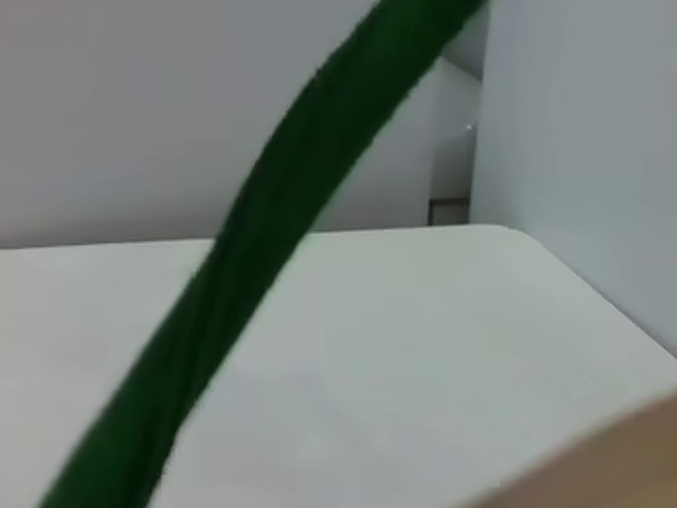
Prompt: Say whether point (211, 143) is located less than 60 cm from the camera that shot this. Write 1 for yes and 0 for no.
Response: 0

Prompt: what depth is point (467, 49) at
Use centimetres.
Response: around 88.2 cm

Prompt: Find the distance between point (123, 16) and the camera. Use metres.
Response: around 0.745 m

